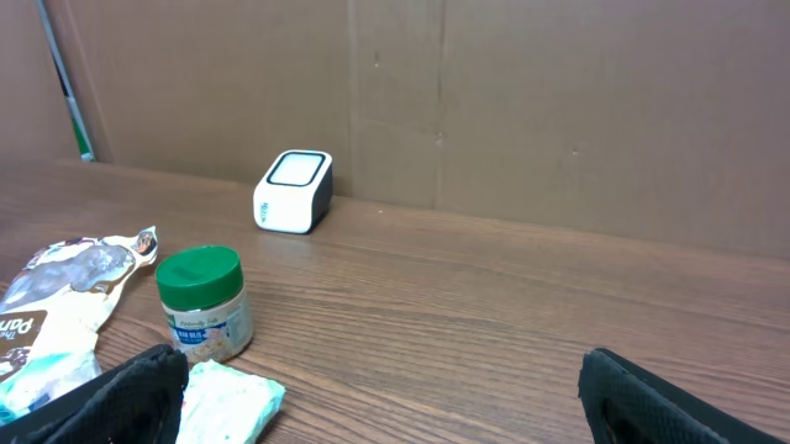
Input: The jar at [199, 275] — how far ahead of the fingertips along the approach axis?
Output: around 20.0 centimetres
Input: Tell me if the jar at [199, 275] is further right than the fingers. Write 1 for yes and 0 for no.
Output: 0
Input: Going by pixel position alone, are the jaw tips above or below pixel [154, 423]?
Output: above
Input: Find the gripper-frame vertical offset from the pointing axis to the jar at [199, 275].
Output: down: 10.2 centimetres
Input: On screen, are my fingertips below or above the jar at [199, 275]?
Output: below
